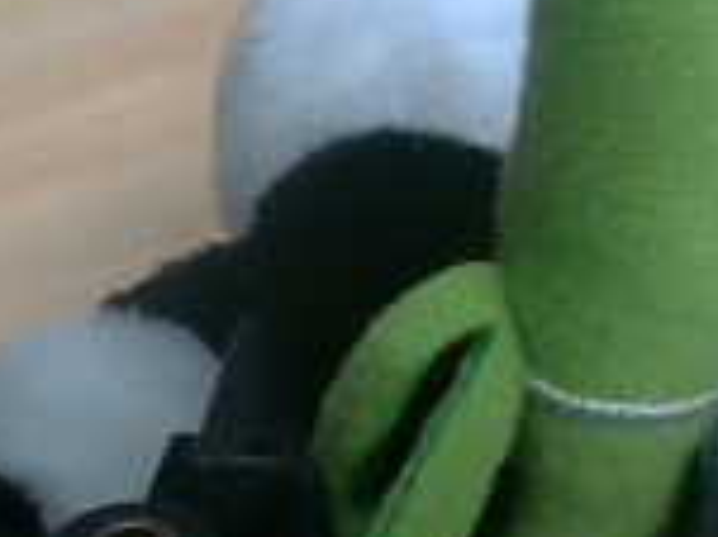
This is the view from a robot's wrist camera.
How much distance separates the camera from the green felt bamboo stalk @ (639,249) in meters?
0.071
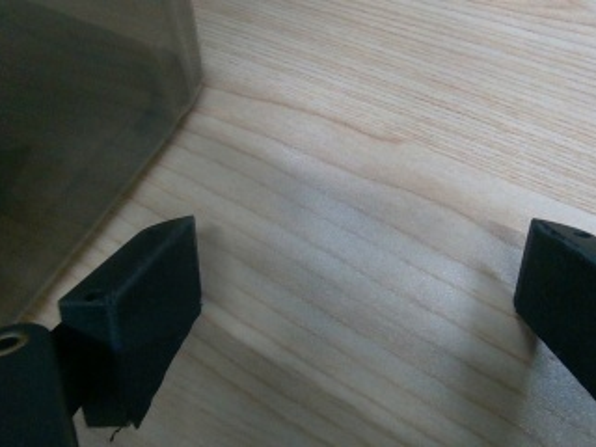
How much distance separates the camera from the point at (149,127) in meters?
0.113
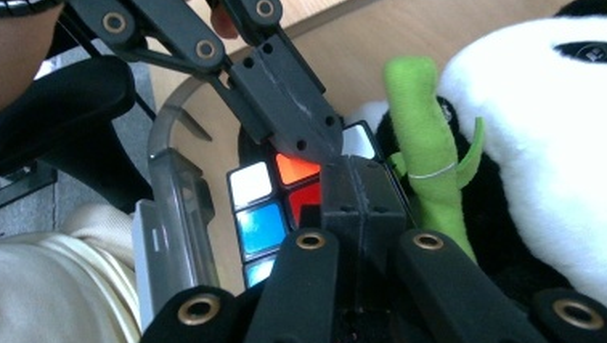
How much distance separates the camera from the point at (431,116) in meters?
0.108
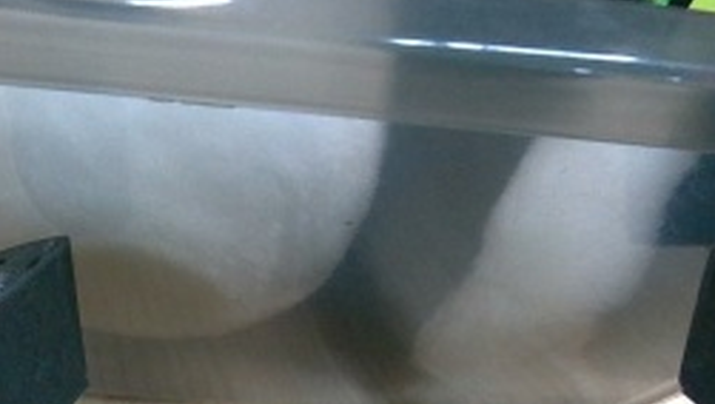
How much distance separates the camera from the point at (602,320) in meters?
0.111
